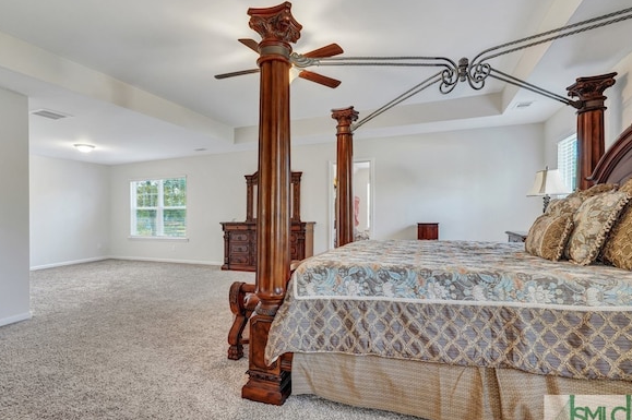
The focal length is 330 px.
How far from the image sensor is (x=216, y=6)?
92.5 inches

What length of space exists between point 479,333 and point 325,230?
14.5 ft

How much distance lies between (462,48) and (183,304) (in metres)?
3.92

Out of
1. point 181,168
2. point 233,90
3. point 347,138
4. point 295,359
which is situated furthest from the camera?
point 181,168

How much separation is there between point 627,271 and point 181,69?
3806 millimetres

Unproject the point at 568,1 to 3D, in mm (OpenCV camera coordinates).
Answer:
(1622, -1343, 2150)

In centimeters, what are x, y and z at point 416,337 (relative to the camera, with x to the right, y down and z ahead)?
(48, 61, 158)

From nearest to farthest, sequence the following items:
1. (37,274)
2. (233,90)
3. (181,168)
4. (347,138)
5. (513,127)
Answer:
(347,138)
(233,90)
(513,127)
(37,274)
(181,168)

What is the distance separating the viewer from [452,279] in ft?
5.12

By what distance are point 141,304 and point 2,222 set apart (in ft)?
5.15

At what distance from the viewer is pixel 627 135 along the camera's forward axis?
90.3 inches

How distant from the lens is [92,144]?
5589 mm

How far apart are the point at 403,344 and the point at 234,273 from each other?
15.2 feet

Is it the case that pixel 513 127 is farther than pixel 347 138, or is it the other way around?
pixel 513 127

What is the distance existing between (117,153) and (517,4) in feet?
22.2

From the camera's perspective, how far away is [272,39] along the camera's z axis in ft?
5.90

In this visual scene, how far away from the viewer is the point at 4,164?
315 cm

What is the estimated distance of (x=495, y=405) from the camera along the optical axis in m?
1.49

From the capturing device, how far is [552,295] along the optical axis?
1.43 m

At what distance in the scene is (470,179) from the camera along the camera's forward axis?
5.00m

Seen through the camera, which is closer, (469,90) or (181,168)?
(469,90)

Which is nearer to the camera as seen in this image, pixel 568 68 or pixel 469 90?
pixel 568 68

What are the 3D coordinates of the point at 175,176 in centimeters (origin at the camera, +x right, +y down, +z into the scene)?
(-315, -76, 720)
